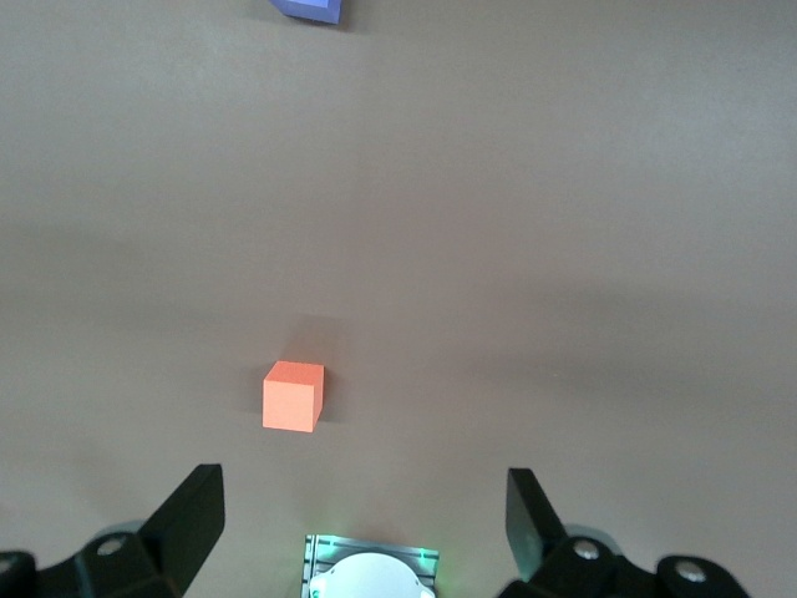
Operator: Can I get the width of the orange block (centimeters)? Reply in plain English.
Robot: The span of the orange block from edge to edge is 6.9 cm.
Operator: Camera-to-orange block range (centimeters)? Reply in plain English.
Robot: The distance between the camera and the orange block comes out to 56.3 cm.
